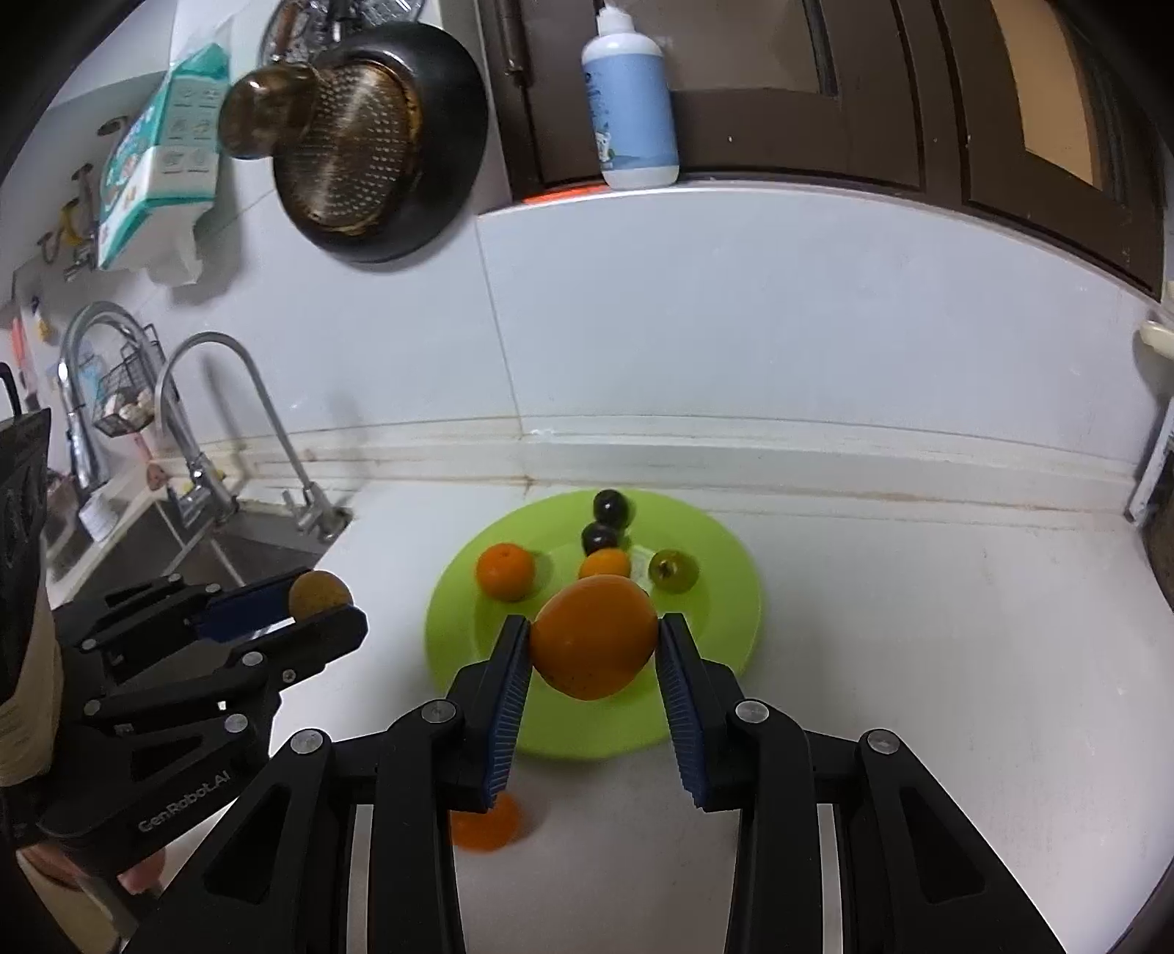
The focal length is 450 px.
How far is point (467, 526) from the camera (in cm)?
38.6
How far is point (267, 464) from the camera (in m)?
0.527
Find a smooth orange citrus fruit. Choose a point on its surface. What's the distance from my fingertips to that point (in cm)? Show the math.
Where the fingertips would meet: pixel (597, 628), depth: about 12.9 cm
Smooth orange citrus fruit: pixel (593, 638), depth: about 10.3 cm
Ahead = object depth - fingertip depth = 10.3 - 12.9 = -2.6 cm
Right of the fingertips: about -0.1 cm
Down from the fingertips: about -0.5 cm
Straight-line distance = sqrt(ahead^2 + right^2 + down^2) = sqrt((-2.6)^2 + (-0.1)^2 + (-0.5)^2) = 2.6 cm
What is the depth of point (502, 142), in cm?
29.2
